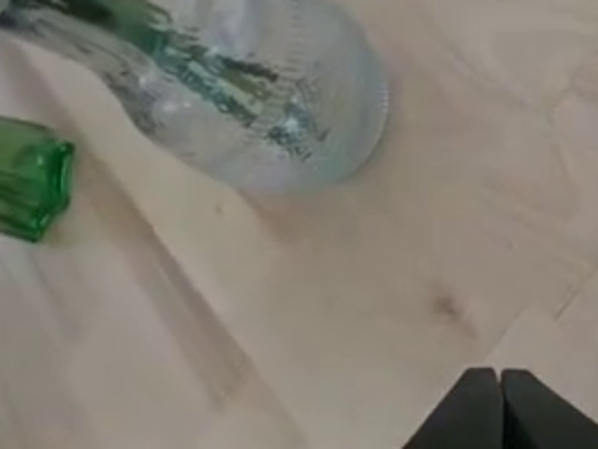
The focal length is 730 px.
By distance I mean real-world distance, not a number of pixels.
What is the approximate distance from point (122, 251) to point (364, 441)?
16.9 cm

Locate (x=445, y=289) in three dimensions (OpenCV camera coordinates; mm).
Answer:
(49, 22, 235)

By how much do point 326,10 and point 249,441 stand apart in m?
0.161

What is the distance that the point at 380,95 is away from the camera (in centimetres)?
26.0

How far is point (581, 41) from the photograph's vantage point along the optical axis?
0.718 feet

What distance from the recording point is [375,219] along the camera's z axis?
0.262 metres

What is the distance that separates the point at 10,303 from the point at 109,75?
24.5 cm

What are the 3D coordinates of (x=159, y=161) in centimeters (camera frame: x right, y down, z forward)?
(-6.3, -2.9, 36.0)

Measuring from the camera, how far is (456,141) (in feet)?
0.802

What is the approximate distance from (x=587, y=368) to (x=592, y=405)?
0.010m

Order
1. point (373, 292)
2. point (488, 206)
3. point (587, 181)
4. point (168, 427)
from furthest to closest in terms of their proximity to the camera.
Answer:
1. point (168, 427)
2. point (373, 292)
3. point (488, 206)
4. point (587, 181)

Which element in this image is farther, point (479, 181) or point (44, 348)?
point (44, 348)

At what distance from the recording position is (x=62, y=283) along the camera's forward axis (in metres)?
0.397

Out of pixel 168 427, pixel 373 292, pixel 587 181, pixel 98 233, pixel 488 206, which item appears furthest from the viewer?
pixel 98 233

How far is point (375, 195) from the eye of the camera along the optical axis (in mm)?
264

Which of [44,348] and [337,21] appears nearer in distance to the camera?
[337,21]

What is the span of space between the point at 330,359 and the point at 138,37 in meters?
0.125

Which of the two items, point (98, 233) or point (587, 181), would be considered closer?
point (587, 181)

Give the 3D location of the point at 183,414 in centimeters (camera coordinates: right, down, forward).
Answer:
(-4.7, 8.0, 31.4)

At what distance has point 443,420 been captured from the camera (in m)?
0.081

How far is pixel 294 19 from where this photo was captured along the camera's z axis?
0.229 meters

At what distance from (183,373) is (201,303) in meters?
0.031

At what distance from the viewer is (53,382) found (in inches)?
15.20
